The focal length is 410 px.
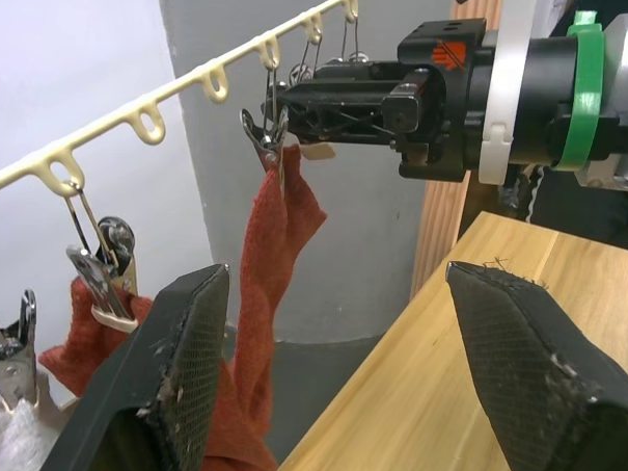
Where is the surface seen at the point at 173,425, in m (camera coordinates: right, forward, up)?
(-0.021, 0.059, -0.028)

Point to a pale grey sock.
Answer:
[7,450]

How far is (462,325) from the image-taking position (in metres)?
0.098

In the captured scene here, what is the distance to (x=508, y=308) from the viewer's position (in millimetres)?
74

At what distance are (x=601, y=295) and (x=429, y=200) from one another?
0.201 meters

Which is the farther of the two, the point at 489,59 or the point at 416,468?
the point at 416,468

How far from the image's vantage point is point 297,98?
163mm

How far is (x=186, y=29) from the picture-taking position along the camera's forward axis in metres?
0.818

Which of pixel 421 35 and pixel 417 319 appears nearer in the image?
pixel 421 35

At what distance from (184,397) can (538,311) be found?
0.061 metres

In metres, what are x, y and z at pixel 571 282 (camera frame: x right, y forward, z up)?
(0.273, 0.433, -0.050)

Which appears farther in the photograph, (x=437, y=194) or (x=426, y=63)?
(x=437, y=194)

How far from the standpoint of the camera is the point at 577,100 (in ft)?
0.444

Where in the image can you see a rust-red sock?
(277,230)

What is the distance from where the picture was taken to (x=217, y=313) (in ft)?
0.291

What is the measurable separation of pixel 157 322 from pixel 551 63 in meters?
0.149

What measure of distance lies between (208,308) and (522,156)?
0.130 metres

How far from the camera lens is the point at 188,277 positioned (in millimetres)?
89

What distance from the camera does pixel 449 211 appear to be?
1.588ft
